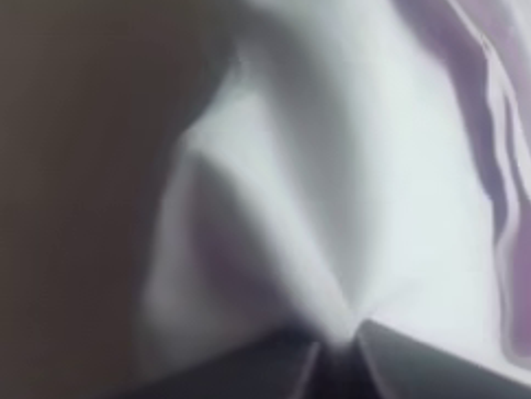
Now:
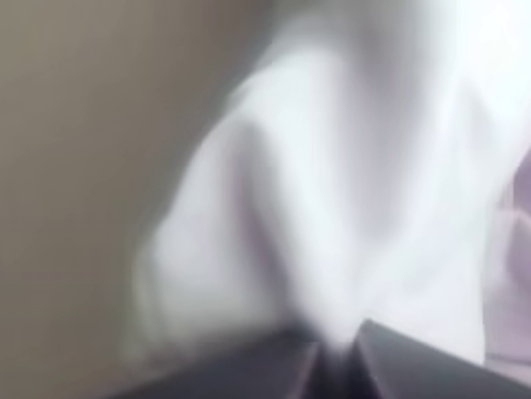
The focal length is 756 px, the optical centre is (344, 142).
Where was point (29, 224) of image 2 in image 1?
out of view
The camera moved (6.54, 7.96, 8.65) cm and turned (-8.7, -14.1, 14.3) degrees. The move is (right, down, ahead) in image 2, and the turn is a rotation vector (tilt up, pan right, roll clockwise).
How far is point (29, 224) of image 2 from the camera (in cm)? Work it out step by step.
Match in image 1: out of view, so can't triangulate
Estimated depth ≈ 33.2 cm
